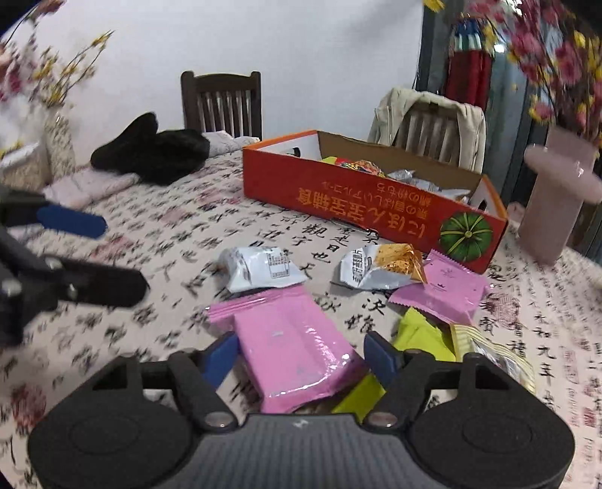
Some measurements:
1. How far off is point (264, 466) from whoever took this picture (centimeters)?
4.2 centimeters
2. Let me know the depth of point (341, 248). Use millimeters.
284 millimeters
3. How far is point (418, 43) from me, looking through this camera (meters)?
1.181 meters
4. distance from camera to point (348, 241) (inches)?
11.7 inches
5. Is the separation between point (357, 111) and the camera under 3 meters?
Yes
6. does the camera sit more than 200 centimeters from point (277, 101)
No
